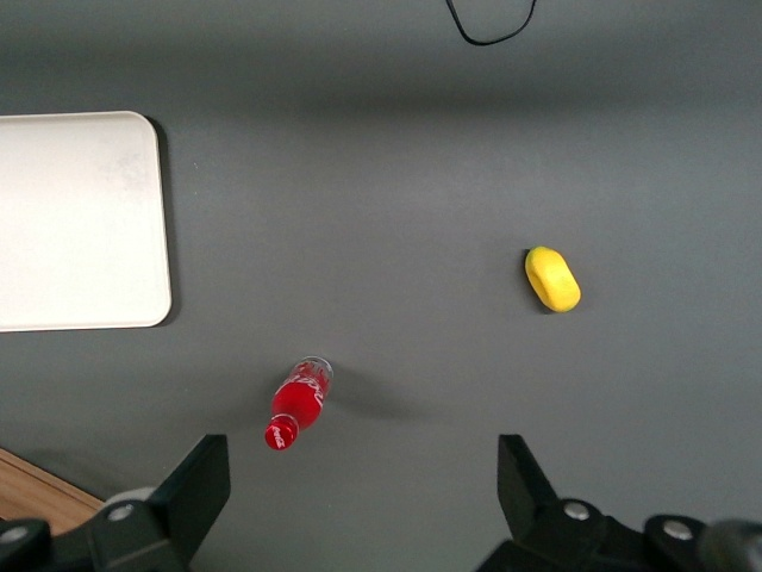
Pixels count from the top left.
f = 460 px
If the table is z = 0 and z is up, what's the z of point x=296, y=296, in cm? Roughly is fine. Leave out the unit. 0
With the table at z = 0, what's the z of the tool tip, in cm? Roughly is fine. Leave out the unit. 44
